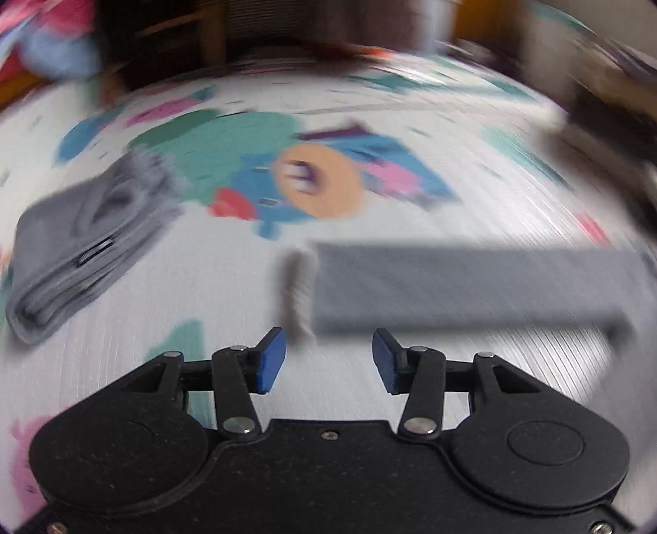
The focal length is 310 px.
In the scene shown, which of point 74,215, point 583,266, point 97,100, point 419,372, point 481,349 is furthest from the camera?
point 97,100

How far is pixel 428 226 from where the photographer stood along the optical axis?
30.3 centimetres

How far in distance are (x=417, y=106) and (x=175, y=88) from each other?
0.71 meters

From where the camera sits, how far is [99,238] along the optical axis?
0.720 feet

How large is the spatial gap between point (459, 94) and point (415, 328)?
0.73 meters

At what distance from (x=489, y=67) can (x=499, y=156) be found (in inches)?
46.91

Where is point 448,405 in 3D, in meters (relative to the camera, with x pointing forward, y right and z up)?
(0.182, 0.081, -0.095)

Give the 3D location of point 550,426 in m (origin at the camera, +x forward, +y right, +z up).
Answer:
(0.049, 0.051, -0.037)

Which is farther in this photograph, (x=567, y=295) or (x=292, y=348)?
(x=567, y=295)

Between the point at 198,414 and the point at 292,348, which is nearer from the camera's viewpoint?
the point at 198,414

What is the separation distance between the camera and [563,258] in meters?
0.28

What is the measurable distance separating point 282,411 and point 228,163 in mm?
331

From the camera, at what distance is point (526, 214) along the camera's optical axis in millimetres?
327

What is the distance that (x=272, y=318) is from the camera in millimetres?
230

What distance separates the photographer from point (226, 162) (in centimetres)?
38.8

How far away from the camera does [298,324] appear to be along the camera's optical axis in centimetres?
22.6

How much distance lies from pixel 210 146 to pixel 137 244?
238 millimetres

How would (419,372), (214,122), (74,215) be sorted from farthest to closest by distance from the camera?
(214,122), (74,215), (419,372)

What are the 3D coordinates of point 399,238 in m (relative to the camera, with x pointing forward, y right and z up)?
(0.290, 0.067, 0.026)

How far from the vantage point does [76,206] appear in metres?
0.24

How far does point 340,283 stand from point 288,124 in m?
0.34

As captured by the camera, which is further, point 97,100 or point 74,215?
point 97,100

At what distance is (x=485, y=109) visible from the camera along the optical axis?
1.992 ft
